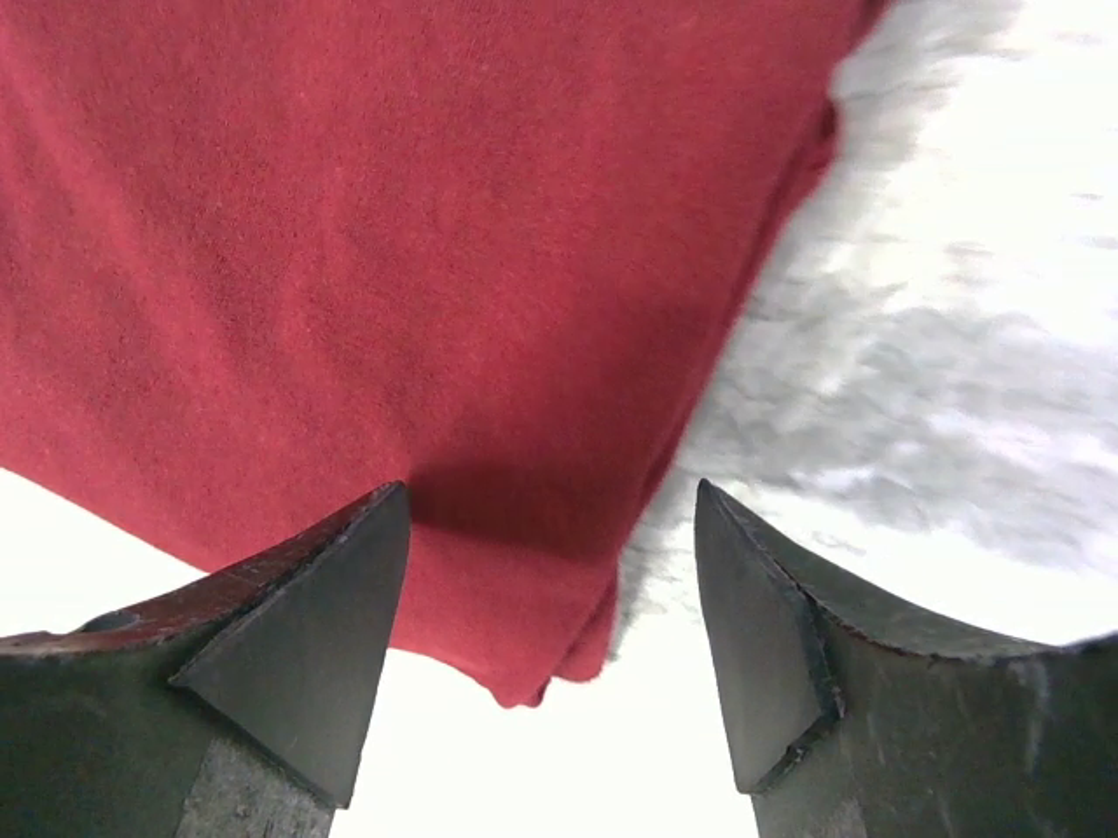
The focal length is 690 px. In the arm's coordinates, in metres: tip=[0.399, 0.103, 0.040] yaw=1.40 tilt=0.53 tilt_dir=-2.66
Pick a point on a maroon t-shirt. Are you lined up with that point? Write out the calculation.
Maroon t-shirt: at (332, 248)
Spot straight below the gripper: (565, 477)
Error right in the image ≈ -0.054 m
Error up in the image ≈ 0.049 m
Image right, in the arm's axes = (cos(yaw), sin(yaw)) = (cos(1.40), sin(1.40)) = (0.170, 0.985)
Image up, in the arm's axes = (-sin(yaw), cos(yaw)) = (-0.985, 0.170)
Move = error right · image right + error up · image up = -0.054 · (0.170, 0.985) + 0.049 · (-0.985, 0.170) = (-0.057, -0.045) m
New position = tip + move = (0.399, 0.103) + (-0.057, -0.045) = (0.342, 0.058) m
Length of the move = √((-0.057)² + (-0.045)²) = 0.073 m
Lined up (within 0.02 m)? 0.073 ≥ 0.02, so no
